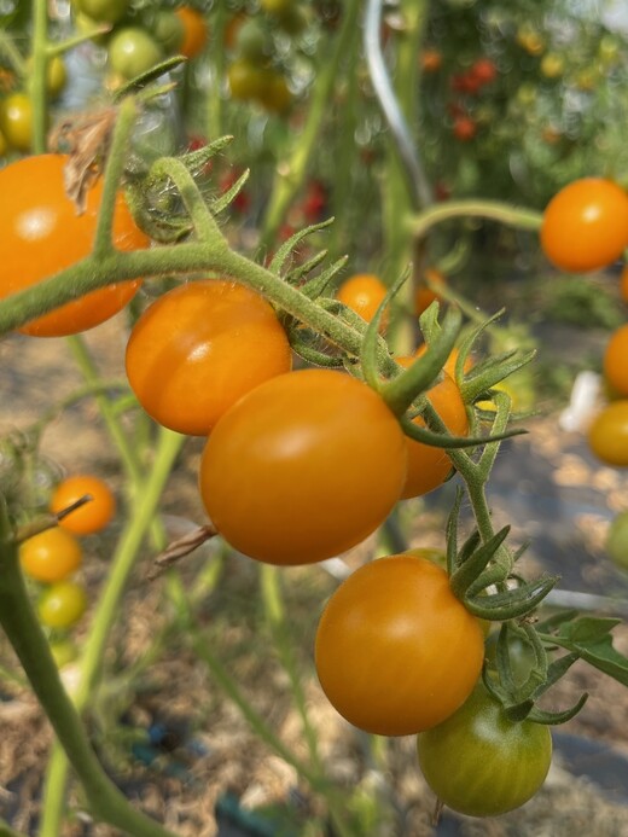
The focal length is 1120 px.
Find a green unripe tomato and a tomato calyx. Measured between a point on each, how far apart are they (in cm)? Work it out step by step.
Green unripe tomato: pixel (484, 757), depth ≈ 20.5 cm
Tomato calyx: pixel (533, 679), depth ≈ 20.0 cm
Offset across the image ≈ 1.7 cm
Depth offset = 20.5 − 20.0 = 0.5 cm
Straight-line distance = √(offset across the image² + depth offset²) = √(1.7² + 0.5²) = 1.8 cm
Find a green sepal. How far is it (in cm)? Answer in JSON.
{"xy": [374, 339], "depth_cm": 17.2}
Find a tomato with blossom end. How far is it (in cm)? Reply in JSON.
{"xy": [303, 466], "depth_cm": 16.7}
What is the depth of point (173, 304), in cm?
19.1
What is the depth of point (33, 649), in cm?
21.6
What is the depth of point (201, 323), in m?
0.19
